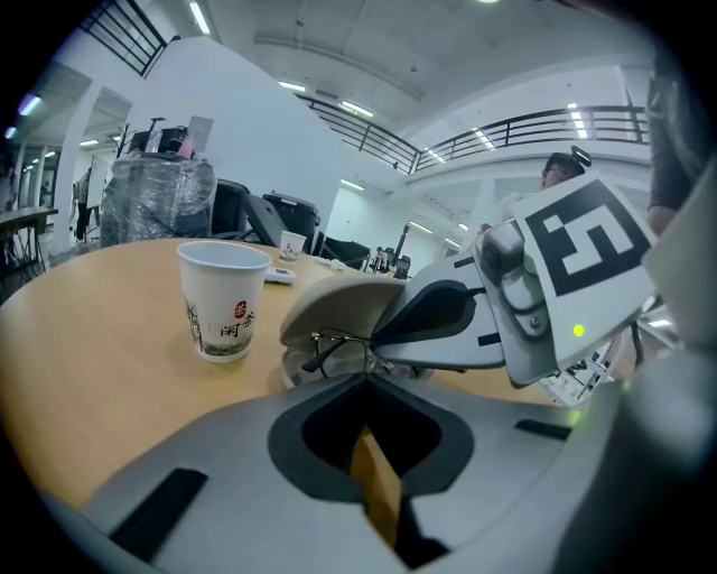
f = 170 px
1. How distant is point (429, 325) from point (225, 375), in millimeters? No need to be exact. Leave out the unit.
179
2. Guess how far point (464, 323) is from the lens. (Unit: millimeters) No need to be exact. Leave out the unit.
98
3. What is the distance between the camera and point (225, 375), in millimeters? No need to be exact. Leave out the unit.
104
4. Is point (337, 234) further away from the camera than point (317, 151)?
Yes.
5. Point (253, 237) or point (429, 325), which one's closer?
point (429, 325)
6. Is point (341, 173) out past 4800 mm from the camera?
No.
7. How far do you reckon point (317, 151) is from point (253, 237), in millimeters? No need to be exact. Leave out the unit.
1800
